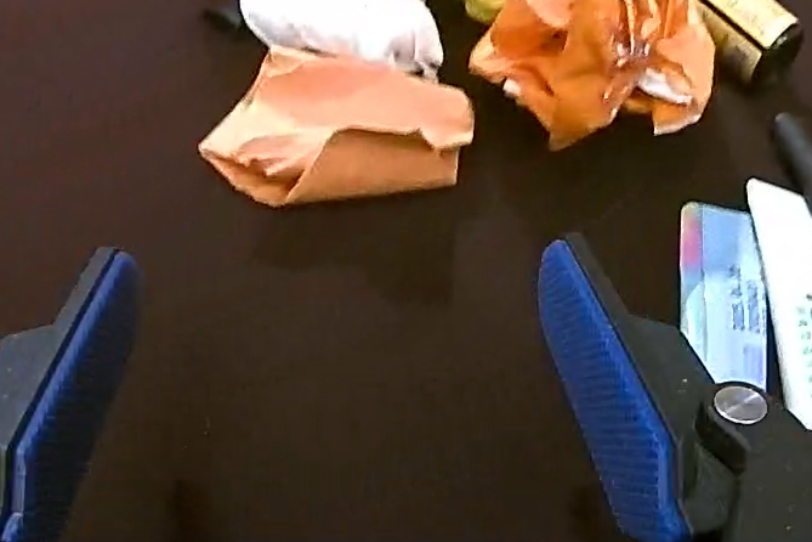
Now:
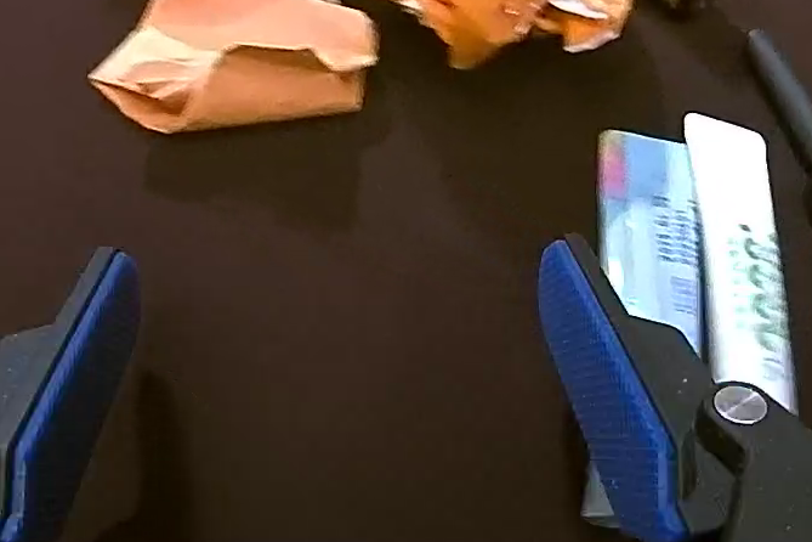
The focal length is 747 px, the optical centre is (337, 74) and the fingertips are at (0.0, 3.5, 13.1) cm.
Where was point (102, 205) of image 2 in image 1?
[199, 266]
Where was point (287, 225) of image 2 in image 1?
[384, 292]
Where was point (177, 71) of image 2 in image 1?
[286, 146]
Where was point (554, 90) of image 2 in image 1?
[636, 165]
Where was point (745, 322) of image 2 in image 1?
out of view
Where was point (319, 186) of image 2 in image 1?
[416, 255]
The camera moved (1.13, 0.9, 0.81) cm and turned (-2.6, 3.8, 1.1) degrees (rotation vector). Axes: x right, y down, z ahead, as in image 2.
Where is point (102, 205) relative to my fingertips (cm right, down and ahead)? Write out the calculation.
Match in image 1: (199, 266)
Lens distortion: too large to triangulate
Depth ~ 13.9 cm
Right of the camera ~ -4.6 cm
Down from the camera ~ 2.6 cm
From the fingertips = (right, down, depth) - fingertips = (-4.6, 2.6, 13.9) - (0.0, 3.5, 13.1) = (-4.6, -0.9, 0.8) cm
Between the fingers? maybe
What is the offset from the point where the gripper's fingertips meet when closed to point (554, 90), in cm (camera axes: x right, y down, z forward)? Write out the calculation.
Match in image 1: (636, 165)
Lens distortion: too large to triangulate
Depth ~ 16.6 cm
Right of the camera ~ 5.0 cm
Down from the camera ~ 0.4 cm
From the fingertips = (right, down, depth) - fingertips = (5.0, 0.4, 16.6) - (0.0, 3.5, 13.1) = (5.0, -3.1, 3.5) cm
Between the fingers? no
